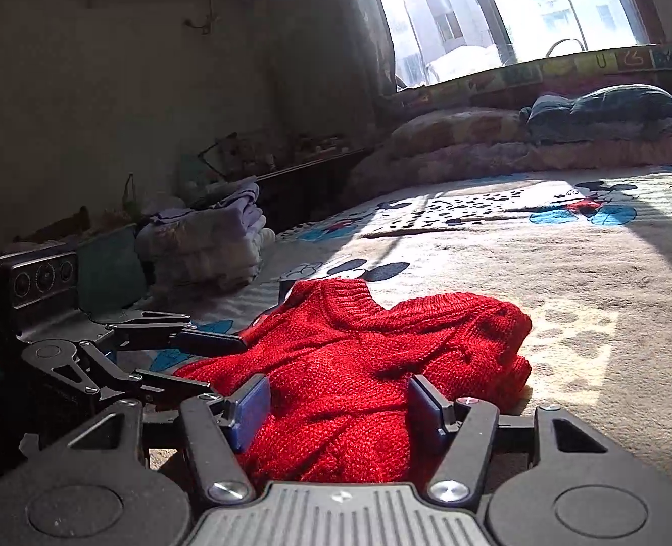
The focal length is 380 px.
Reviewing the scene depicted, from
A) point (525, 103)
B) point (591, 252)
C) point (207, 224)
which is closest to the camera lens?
point (591, 252)

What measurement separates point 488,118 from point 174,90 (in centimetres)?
165.0

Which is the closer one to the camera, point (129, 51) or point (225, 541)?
point (225, 541)

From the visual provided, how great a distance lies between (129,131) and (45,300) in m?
1.840

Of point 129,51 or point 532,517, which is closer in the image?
point 532,517

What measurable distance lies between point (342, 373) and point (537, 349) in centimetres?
16.1

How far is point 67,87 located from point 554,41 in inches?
91.98

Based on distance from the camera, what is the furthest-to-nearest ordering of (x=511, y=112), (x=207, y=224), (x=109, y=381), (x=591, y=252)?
(x=511, y=112) > (x=207, y=224) > (x=591, y=252) > (x=109, y=381)

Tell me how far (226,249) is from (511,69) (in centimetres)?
141.1

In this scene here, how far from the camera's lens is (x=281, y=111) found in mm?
2243

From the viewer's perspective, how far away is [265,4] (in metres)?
1.941

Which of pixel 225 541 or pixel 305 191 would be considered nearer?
pixel 225 541

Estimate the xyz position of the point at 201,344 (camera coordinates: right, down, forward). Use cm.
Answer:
(-9.8, 5.1, 25.9)

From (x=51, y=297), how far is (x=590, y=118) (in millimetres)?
1267

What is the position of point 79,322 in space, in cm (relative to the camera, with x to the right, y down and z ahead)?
(-20.3, 3.6, 24.6)

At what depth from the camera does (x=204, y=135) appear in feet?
6.279

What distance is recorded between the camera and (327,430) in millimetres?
123

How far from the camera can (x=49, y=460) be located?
51 millimetres

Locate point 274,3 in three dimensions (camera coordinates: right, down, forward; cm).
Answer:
(-38.5, -169.1, 189.5)

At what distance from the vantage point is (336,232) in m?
0.911

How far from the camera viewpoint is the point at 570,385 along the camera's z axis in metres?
0.190

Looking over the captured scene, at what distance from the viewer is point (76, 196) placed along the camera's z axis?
4.883 ft

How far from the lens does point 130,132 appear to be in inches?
65.11
